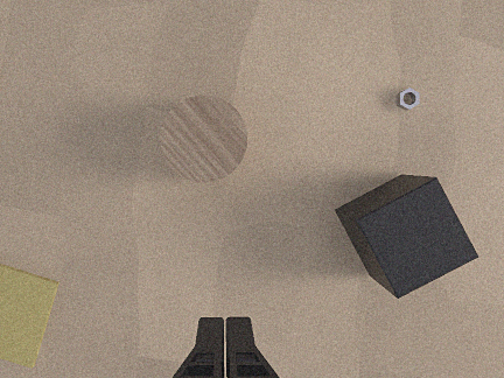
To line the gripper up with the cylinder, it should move 0.009 m to the left and 0.072 m up.
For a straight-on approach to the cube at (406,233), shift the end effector 0.078 m to the right and 0.031 m up.
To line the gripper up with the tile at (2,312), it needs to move 0.116 m to the left.
